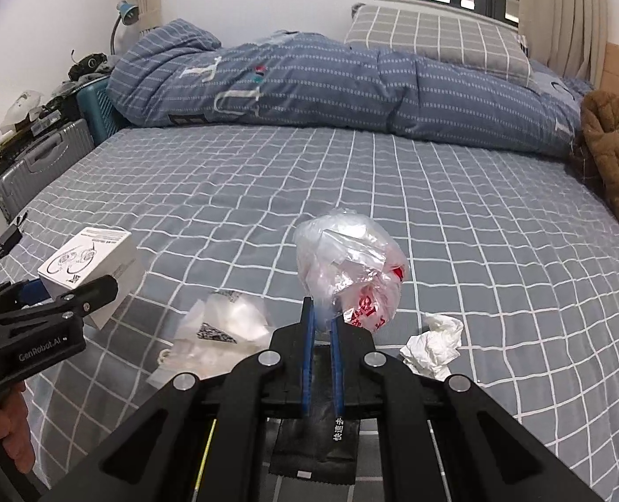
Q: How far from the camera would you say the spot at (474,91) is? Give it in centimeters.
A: 49.1 centimeters from the camera.
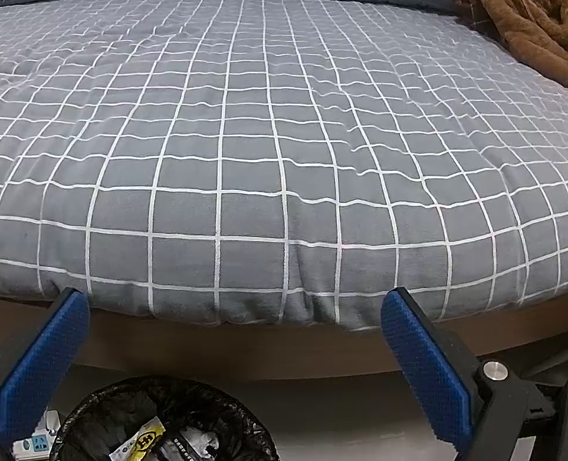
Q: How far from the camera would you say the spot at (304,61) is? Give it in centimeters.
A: 46.9 centimeters from the camera.
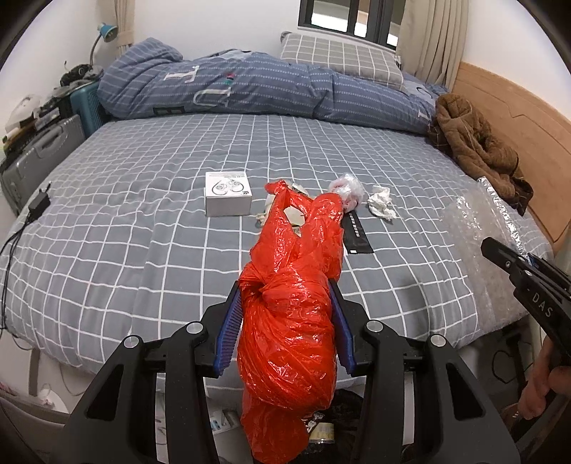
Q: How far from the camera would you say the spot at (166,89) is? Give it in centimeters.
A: 65.7 centimeters from the camera.
